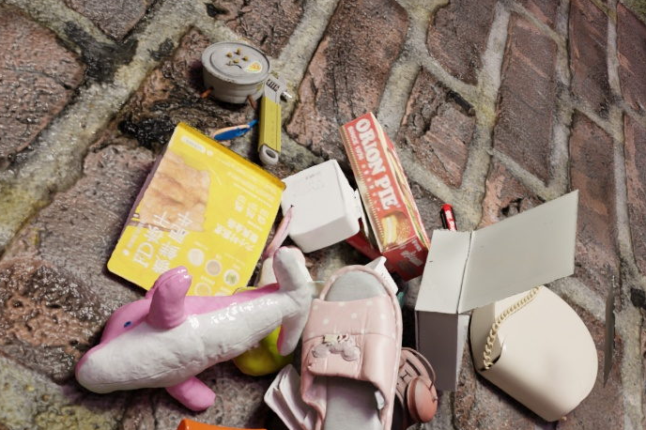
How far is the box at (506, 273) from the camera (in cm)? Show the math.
Edge pixels: (416, 349), (579, 190)
True size across the view ≈ 29.8 cm
Size in the image = sqrt((579 - 416)^2 + (349 - 190)^2) = 228 px
Focal length ≈ 860 px
Distance from the camera = focal length * true size / size in the image = 860 * 29.8 / 228 = 112.4 cm
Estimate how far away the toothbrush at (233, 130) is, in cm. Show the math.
Edge pixels: (212, 137), (258, 123)
True size across the view ≈ 7.2 cm
Size in the image = sqrt((258 - 212)^2 + (137 - 123)^2) = 48 px
Distance from the camera = focal length * true size / size in the image = 860 * 7.2 / 48 = 129.0 cm
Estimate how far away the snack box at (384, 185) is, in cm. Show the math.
Edge pixels: (358, 116), (415, 277)
True size across the view ≈ 25.3 cm
Size in the image = sqrt((415 - 358)^2 + (277 - 116)^2) = 171 px
Distance from the camera = focal length * true size / size in the image = 860 * 25.3 / 171 = 127.2 cm
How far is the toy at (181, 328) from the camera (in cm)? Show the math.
Edge pixels: (89, 391), (301, 251)
True size across the view ≈ 27.7 cm
Size in the image = sqrt((301 - 89)^2 + (391 - 251)^2) = 254 px
Distance from the camera = focal length * true size / size in the image = 860 * 27.7 / 254 = 93.8 cm
